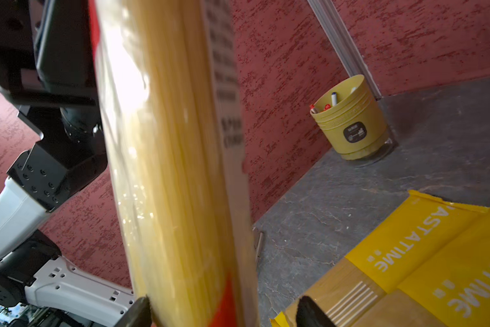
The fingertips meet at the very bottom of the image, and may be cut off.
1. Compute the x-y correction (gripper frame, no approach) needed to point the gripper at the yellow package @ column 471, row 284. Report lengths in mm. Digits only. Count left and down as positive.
(-251, 89)
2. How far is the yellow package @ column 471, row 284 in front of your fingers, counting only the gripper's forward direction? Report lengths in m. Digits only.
0.093
